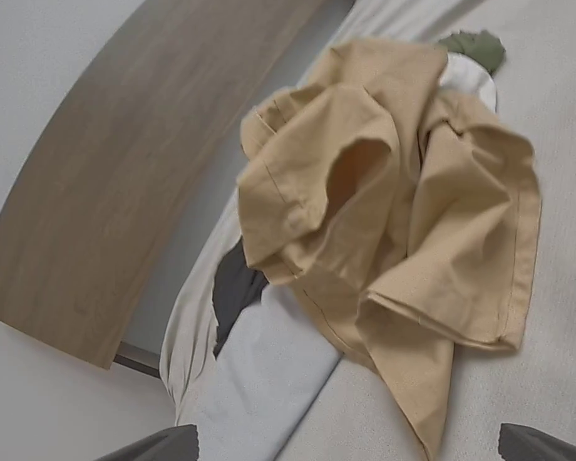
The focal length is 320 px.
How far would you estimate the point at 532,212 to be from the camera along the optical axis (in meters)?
0.17

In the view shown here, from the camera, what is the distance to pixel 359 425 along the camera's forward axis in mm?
204

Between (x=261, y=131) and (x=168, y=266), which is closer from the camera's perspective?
(x=261, y=131)

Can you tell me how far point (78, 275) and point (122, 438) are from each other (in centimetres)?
50.5

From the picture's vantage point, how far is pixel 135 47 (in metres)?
0.75

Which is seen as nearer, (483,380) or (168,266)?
(483,380)

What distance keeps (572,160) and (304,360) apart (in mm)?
266

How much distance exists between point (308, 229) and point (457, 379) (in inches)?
6.39

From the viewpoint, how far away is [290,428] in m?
0.25

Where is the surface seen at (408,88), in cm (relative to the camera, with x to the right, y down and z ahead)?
(8.3, -10.4, 21.5)

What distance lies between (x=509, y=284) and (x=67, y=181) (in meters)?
0.86

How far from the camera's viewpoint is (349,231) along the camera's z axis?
8.77 inches

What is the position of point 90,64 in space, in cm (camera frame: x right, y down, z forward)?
(-49.6, -41.1, 71.6)

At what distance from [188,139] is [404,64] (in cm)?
66.9

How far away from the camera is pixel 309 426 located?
0.795 ft

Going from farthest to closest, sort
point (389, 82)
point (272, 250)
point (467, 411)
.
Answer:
point (272, 250) → point (389, 82) → point (467, 411)

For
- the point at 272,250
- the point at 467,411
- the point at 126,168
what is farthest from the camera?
the point at 126,168

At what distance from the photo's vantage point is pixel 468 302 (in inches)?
6.23

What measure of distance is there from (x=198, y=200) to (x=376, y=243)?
2.276ft

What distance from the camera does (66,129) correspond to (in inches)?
27.49

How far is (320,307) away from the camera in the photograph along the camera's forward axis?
266 mm

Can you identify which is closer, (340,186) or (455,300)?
(455,300)

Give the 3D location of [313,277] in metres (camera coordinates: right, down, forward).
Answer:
(0.019, 0.035, 0.247)
